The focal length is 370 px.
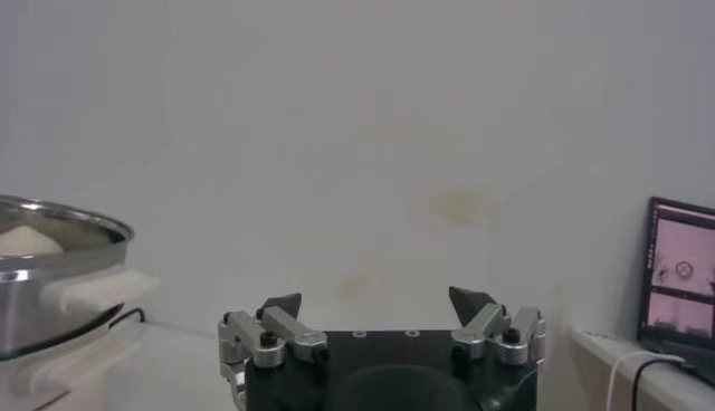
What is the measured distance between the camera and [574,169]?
64.4 cm

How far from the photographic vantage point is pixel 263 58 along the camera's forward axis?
0.647 meters

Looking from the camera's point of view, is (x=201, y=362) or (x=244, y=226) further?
(x=244, y=226)

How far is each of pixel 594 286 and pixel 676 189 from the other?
0.748 ft

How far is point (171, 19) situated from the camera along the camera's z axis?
65.6 centimetres

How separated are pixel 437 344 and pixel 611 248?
0.644 m

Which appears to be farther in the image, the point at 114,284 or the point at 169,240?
the point at 169,240

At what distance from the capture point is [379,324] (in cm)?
65.6

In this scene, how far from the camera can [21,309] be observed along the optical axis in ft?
0.838

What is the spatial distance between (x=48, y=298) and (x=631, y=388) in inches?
25.45

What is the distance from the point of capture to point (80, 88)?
663mm

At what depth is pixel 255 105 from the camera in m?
0.651

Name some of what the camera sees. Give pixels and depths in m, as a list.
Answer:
- steamer [56,279]: 0.274 m

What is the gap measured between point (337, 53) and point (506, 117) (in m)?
0.315

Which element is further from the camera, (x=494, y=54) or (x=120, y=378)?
(x=494, y=54)

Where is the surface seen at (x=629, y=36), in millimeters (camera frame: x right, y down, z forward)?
(472, -308, 638)

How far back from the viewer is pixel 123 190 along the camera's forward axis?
66.6 cm

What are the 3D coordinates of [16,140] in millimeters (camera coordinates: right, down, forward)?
(-622, -130, 659)
